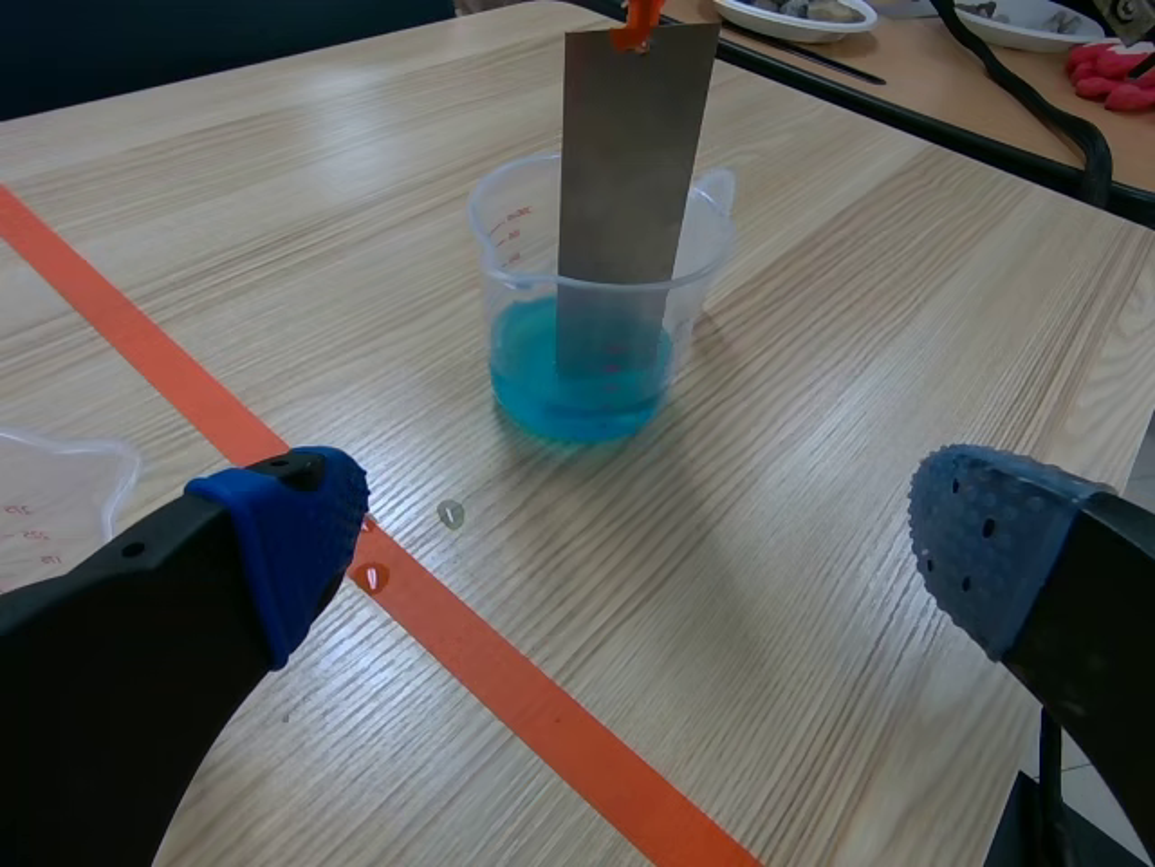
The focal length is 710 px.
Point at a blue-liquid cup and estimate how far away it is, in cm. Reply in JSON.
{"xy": [587, 356], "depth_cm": 25.4}
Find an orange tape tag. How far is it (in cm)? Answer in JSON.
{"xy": [652, 813], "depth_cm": 19.9}
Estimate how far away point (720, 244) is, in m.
0.251
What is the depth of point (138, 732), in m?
0.069
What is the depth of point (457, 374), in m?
0.314
